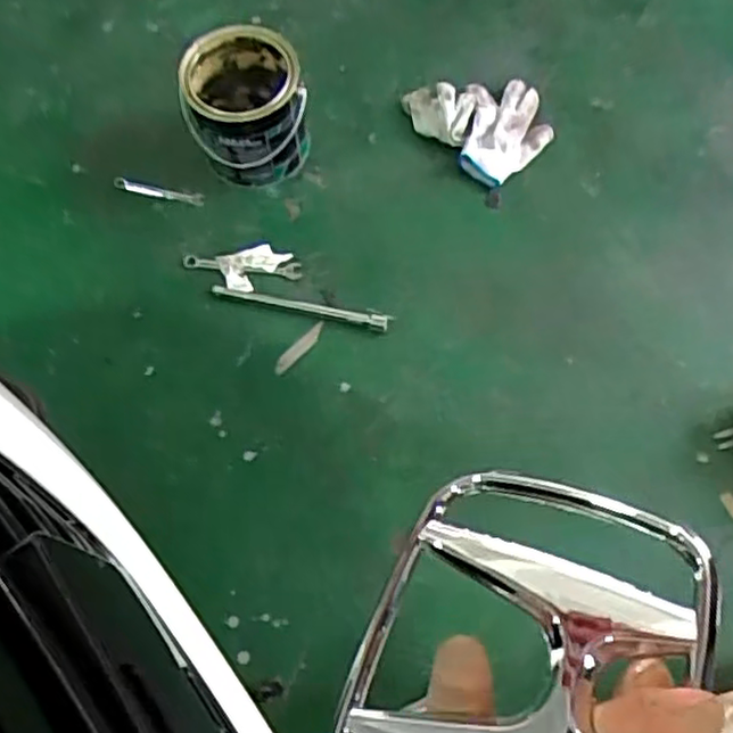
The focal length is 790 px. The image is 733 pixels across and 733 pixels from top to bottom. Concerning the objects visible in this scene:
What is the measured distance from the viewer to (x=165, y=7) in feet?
3.858

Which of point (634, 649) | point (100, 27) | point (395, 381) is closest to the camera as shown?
point (634, 649)

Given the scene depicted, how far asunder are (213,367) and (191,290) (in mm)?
113

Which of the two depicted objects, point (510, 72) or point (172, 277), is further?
point (510, 72)

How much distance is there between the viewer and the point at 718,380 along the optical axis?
105.0 cm

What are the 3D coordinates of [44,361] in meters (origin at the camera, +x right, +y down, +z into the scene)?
(-0.451, -0.007, 1.106)

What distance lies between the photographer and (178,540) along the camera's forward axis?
0.968 meters

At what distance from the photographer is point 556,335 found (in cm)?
107.0

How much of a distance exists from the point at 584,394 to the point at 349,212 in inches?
16.16

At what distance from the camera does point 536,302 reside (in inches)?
42.57

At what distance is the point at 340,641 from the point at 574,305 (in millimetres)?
533

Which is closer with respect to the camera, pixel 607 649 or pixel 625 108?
pixel 607 649

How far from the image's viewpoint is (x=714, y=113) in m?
1.215

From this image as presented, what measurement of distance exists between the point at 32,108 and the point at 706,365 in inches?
40.67

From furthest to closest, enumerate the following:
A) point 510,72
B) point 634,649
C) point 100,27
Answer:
point 510,72 → point 100,27 → point 634,649

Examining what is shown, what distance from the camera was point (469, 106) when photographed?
113.0 centimetres

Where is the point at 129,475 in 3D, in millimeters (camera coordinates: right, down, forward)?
(-297, 136, 987)

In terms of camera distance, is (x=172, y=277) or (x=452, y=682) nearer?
(x=452, y=682)

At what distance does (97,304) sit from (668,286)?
0.790 metres

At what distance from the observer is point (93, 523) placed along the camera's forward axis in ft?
1.584

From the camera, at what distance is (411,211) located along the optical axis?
1.131 metres

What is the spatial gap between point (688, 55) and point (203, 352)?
0.901 m

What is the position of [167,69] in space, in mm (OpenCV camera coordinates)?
(-309, -462, 1222)
